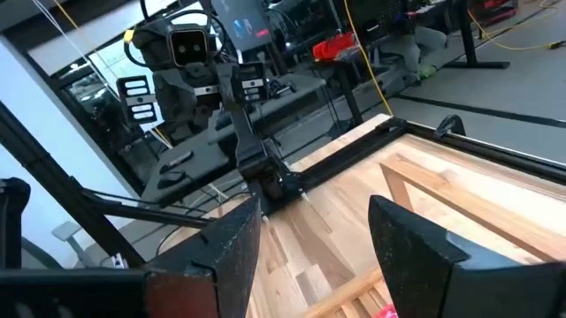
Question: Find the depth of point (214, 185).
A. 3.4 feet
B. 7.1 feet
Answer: A

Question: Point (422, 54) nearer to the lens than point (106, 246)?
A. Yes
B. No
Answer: B

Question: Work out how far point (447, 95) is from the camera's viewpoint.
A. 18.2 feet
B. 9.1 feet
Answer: B

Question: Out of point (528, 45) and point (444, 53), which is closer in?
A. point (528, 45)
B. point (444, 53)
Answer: A

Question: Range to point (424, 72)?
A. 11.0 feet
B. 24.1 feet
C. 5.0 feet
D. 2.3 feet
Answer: A

